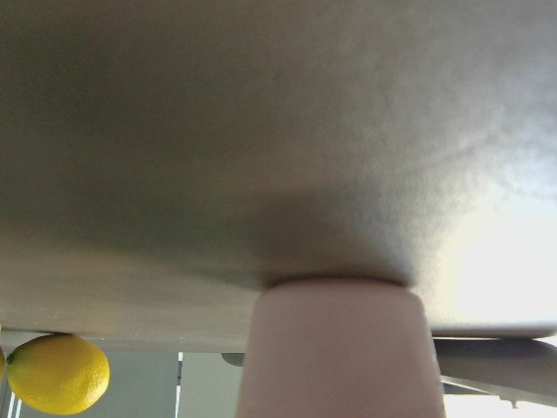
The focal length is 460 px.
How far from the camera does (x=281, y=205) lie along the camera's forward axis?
0.078m

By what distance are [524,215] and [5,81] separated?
80mm

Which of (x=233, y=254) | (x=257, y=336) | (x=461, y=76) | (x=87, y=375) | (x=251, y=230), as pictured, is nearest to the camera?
(x=461, y=76)

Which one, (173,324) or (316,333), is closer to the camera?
(316,333)

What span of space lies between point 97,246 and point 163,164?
5.5cm

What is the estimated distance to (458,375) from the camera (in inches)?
12.64

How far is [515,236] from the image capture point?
92 millimetres

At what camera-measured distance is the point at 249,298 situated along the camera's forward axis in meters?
0.181

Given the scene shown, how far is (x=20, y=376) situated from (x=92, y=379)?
0.181 ft

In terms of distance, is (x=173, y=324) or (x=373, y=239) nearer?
(x=373, y=239)

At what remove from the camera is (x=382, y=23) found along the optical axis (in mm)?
37

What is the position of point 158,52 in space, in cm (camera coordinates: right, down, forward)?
(-1.1, -1.4, 4.1)

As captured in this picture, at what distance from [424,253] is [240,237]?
0.044 metres

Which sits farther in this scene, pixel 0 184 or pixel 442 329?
pixel 442 329

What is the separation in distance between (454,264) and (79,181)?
0.092 m

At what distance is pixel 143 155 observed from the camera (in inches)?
2.39

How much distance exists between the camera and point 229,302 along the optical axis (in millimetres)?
190

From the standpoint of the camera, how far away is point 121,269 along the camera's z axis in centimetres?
13.2

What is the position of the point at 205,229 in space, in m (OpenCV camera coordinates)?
(-0.015, 0.004, 0.092)

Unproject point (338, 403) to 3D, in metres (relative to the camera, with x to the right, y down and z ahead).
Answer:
(0.015, 0.049, 0.115)

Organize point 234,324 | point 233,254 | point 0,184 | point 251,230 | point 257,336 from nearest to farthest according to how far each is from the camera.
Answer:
point 0,184 < point 251,230 < point 233,254 < point 257,336 < point 234,324

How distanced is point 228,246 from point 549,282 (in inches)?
3.93

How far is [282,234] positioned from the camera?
94 mm
